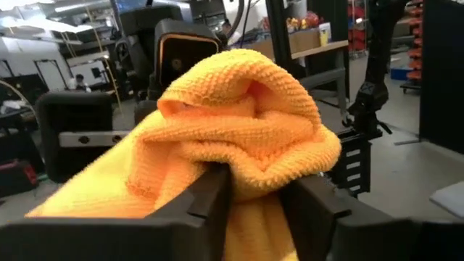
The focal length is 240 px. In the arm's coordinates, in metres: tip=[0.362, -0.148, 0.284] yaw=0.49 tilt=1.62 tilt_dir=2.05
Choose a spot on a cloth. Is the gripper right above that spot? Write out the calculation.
Cloth: at (235, 117)
Spot straight below the gripper: (255, 173)
Error right in the picture ≈ -0.003 m
Error up in the picture ≈ -0.008 m (measured in the arm's xy plane; from this camera angle, the point appears above the landing spot)
Picture right, in the arm's axes = (cos(yaw), sin(yaw)) = (cos(0.49), sin(0.49)) = (0.882, 0.471)
Picture up, in the arm's axes = (-sin(yaw), cos(yaw)) = (-0.471, 0.882)
Move = error right * picture right + error up * picture up = -0.003 * (0.882, 0.471) + (-0.008) * (-0.471, 0.882) = (0.001, -0.008) m
Target = tip + move = (0.362, -0.148) + (0.001, -0.008) = (0.363, -0.156) m
Distance to move = sqrt(0.001^2 + (-0.008)^2) = 0.008 m
Lined up (within 0.02 m)? 0.008 < 0.02, so yes
